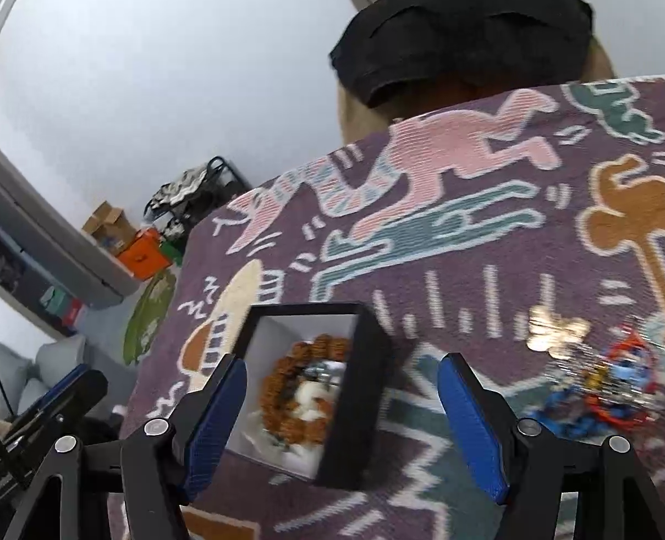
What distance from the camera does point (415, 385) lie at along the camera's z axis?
218 mm

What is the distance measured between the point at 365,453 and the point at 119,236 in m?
2.557

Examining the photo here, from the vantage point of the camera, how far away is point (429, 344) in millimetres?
231

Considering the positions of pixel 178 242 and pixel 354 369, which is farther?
pixel 178 242

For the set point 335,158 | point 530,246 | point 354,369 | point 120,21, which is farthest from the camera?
point 120,21

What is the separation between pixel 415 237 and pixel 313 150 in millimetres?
1587

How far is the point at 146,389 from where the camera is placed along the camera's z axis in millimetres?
350

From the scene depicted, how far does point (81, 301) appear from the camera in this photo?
106.24 inches

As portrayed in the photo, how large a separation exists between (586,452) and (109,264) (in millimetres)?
2930

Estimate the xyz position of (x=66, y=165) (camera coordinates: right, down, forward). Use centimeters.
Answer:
(-190.1, -74.9, 178.3)

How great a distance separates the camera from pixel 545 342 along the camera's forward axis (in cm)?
18.5

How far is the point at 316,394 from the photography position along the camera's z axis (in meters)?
0.210

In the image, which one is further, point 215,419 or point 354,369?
point 354,369

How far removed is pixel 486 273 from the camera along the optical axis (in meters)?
0.242

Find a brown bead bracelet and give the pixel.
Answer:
(291, 422)

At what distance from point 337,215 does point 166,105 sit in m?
1.686

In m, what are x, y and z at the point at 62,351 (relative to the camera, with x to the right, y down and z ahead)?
(-1.332, 0.394, 1.240)

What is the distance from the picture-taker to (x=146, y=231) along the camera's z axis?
7.136 ft
